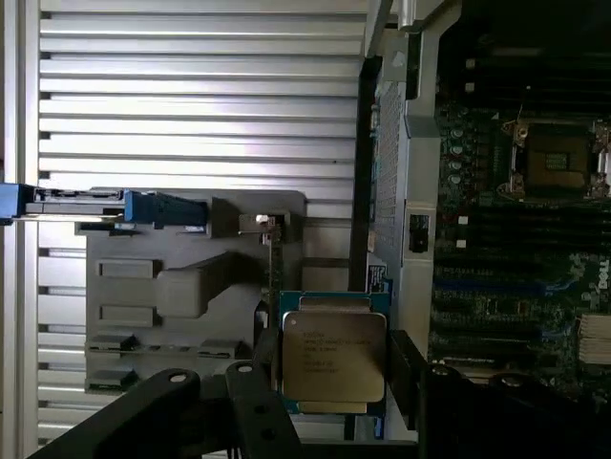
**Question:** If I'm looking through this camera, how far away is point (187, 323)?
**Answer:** About 369 mm from the camera.

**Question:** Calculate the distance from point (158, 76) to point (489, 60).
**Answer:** Somewhere around 314 mm.

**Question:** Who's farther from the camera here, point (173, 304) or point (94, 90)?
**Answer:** Point (94, 90) is farther.

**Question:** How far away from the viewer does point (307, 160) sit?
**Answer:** That's 367 mm.

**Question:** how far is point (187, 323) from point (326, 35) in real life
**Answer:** About 311 mm apart.

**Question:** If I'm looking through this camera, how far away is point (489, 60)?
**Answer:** Looks like 339 mm.

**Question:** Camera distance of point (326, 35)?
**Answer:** The camera is 359 mm from point (326, 35).

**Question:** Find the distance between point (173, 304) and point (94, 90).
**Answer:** It comes to 270 mm.

